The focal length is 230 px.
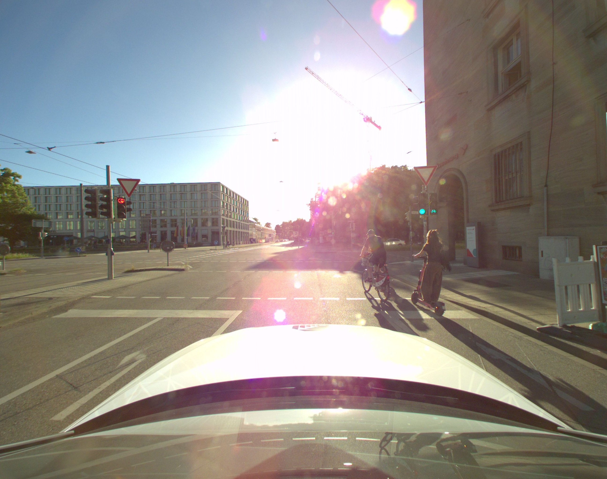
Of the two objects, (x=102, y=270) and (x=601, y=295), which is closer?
(x=601, y=295)

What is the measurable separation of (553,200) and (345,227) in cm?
3712

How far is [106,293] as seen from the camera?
663 cm

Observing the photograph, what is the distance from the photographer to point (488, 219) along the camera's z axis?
949cm

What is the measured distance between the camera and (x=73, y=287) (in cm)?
734

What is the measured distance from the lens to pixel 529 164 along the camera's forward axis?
765 cm

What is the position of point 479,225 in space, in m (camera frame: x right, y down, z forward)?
(7.21, -0.52, 9.55)

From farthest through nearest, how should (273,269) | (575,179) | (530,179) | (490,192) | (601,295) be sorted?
(273,269), (490,192), (530,179), (575,179), (601,295)

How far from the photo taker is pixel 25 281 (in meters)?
9.53

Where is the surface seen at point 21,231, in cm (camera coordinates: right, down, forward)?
(-4769, -115, 3790)

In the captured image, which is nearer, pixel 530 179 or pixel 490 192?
pixel 530 179

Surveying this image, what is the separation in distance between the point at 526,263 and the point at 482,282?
2235 mm

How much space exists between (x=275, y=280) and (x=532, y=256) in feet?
29.3

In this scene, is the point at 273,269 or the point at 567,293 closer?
the point at 567,293

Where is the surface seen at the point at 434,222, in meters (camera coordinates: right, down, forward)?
(7.60, -0.92, 13.64)

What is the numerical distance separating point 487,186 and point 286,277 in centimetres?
919

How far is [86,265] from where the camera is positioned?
52.0 feet

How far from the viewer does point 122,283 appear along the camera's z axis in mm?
8086

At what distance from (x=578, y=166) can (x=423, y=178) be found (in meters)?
3.85

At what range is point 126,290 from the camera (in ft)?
23.0

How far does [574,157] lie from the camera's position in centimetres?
633

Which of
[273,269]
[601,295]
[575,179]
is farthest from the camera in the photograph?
[273,269]

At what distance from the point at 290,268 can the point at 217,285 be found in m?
5.10
